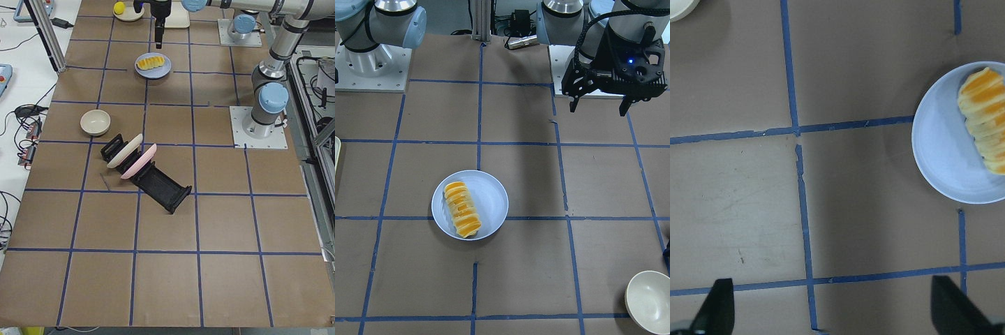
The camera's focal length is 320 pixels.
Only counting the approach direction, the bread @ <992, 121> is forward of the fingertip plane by 0.284 metres.
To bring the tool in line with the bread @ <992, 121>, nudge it right.
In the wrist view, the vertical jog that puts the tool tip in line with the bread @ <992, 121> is 0.090 metres up.
